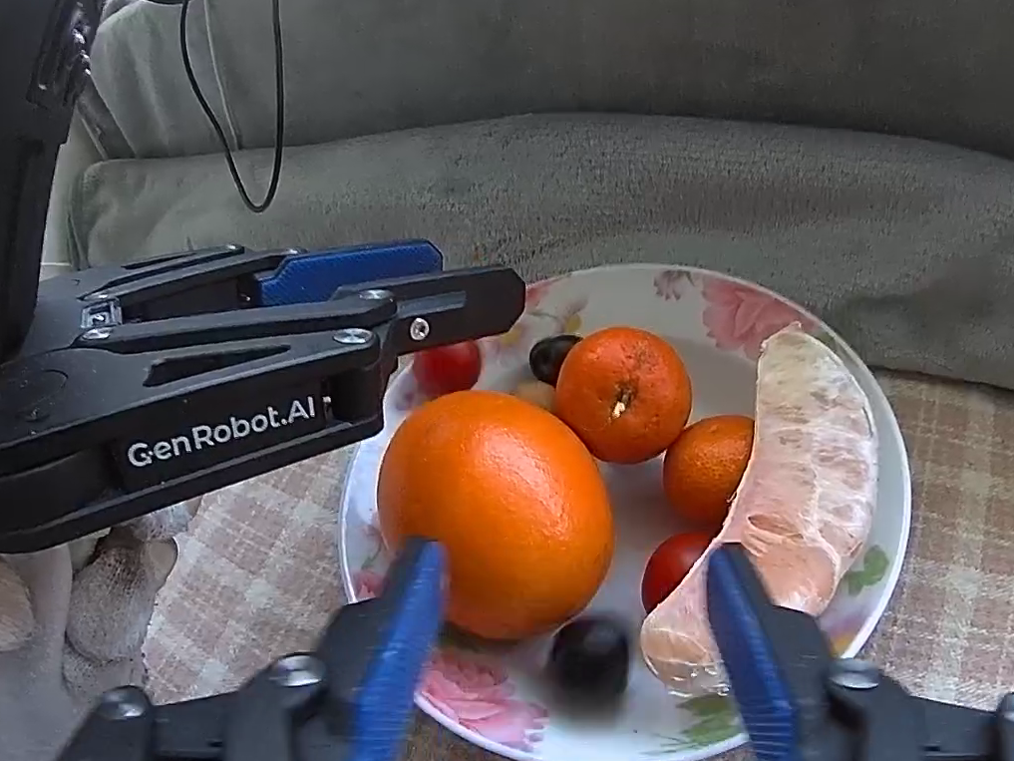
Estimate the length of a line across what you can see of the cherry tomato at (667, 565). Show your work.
Real size ≈ 2.4 cm
Opposite edges: (642, 598), (693, 532)
Size in pixels = √((693 - 642)² + (598 - 532)²) = 83 px
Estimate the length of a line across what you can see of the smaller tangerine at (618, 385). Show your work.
Real size ≈ 3.9 cm
Opposite edges: (579, 343), (671, 442)
Size in pixels = √((671 - 579)² + (442 - 343)²) = 135 px
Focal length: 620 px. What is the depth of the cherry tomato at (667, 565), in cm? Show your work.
Depth = focal length · real size / size in pixels = 620 · 2.4 / 83 = 17.9 cm
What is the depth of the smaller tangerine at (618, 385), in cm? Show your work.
Depth = focal length · real size / size in pixels = 620 · 3.9 / 135 = 17.9 cm
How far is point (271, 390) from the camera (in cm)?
9.1
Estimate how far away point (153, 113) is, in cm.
34.4
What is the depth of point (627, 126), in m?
0.234
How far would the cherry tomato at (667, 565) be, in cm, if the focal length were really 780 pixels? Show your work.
Depth = focal length · real size / size in pixels = 780 · 2.4 / 83 = 22.6 cm
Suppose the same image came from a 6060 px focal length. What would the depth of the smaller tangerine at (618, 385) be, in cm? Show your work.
Depth = focal length · real size / size in pixels = 6060 · 3.9 / 135 = 175.1 cm
